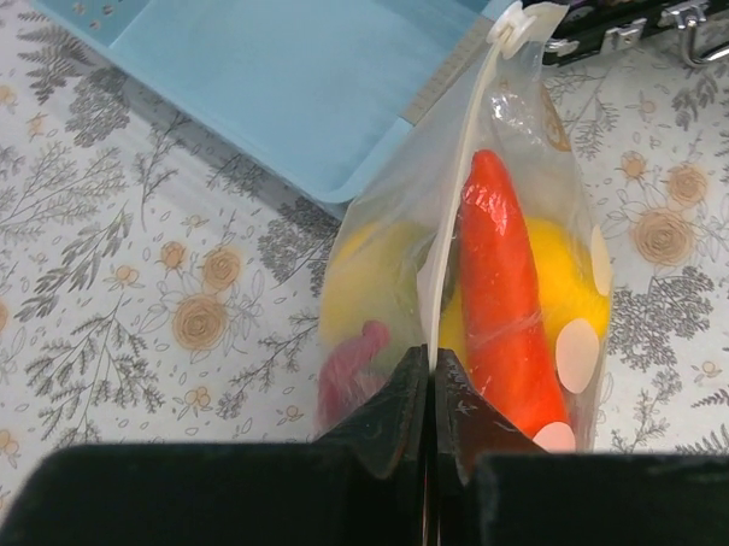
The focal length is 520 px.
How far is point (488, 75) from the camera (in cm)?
16.1
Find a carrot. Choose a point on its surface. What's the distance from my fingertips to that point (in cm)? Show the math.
Where the fingertips would meet: at (431, 360), depth ≈ 14.9 cm
Carrot: at (512, 370), depth ≈ 17.7 cm
Ahead = object depth - fingertip depth = 17.7 - 14.9 = 2.8 cm
Right of the fingertips ≈ 2.7 cm
Down from the fingertips ≈ 0.7 cm
Straight-line distance = √(ahead² + right² + down²) = √(2.8² + 2.7² + 0.7²) = 4.0 cm
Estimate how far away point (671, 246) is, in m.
0.351
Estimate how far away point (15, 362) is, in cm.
36.7
